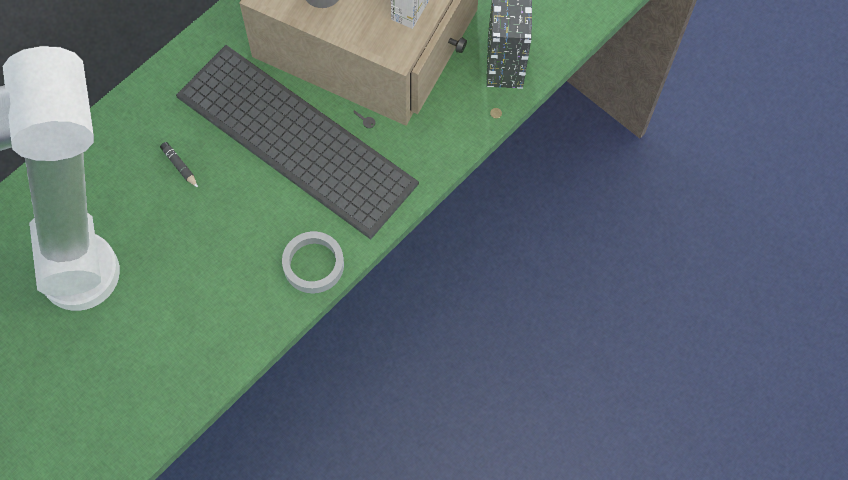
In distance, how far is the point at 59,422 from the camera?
6.025 feet

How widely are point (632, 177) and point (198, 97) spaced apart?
1.264m

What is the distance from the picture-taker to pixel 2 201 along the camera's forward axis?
1980 mm

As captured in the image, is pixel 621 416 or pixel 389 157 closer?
pixel 389 157

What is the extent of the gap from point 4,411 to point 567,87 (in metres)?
1.688

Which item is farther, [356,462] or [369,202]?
[356,462]

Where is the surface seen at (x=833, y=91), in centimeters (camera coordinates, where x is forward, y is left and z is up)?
(301.9, -104.6, 38.0)

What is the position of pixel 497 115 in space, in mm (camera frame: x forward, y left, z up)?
(2050, -128, 216)

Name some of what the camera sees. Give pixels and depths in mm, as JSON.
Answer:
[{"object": "keyboard", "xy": [298, 141], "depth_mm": 2010}, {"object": "box", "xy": [508, 43], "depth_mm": 1940}]

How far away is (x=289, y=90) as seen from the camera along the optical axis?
2.051 metres

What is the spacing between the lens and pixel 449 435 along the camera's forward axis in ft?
8.747

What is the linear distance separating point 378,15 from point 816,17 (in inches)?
64.02

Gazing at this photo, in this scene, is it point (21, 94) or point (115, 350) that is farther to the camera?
point (115, 350)

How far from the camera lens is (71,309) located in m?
1.899

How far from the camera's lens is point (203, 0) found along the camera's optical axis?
2594 millimetres

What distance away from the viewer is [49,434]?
1.829 meters

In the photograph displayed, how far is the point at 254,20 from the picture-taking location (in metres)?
1.967

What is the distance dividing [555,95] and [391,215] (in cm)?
115.2
